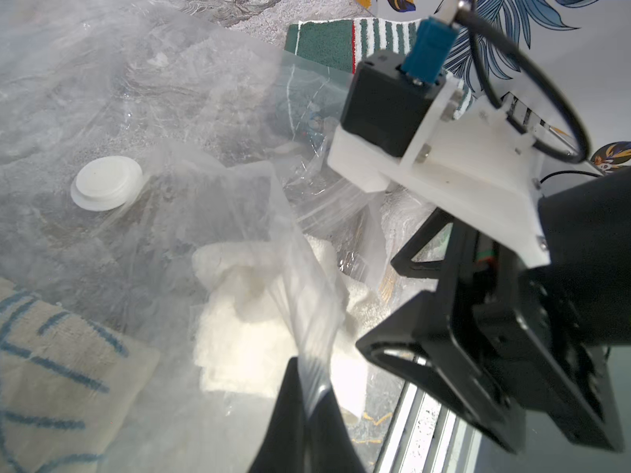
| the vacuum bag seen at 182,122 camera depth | 274 mm |
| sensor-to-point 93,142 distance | 243 mm |
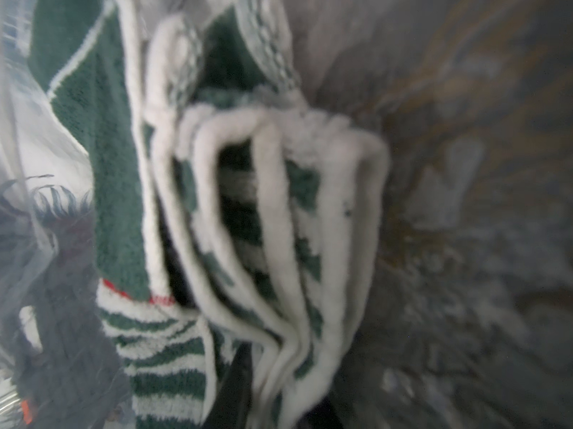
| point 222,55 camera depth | 56 mm |
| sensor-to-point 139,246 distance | 74 mm |
